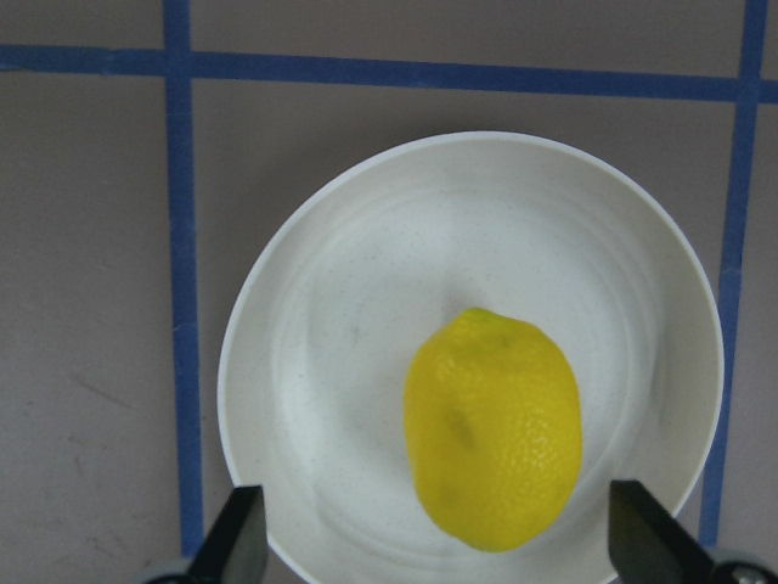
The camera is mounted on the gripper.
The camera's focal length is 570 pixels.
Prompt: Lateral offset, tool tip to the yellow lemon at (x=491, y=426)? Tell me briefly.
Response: Looks like 20 mm right.

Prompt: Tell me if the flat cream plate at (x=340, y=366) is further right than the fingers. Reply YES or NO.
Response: NO

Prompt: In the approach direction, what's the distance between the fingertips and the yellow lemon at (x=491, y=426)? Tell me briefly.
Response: The yellow lemon at (x=491, y=426): 20 mm.

